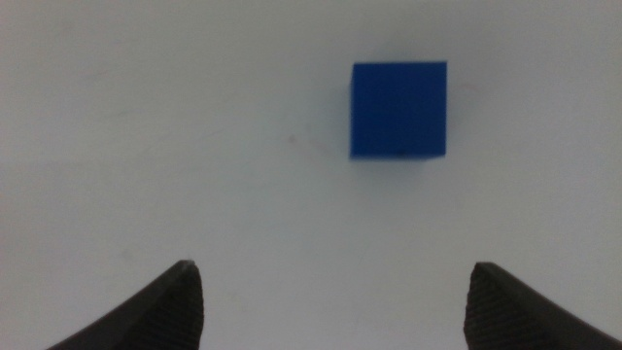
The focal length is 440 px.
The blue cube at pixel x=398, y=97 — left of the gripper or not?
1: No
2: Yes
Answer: 1
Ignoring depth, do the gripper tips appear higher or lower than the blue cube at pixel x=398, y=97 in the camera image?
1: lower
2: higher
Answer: 1
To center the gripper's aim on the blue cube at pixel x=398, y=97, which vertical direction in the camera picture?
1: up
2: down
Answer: 1
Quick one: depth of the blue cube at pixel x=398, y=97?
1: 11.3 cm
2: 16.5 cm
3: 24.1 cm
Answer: 3
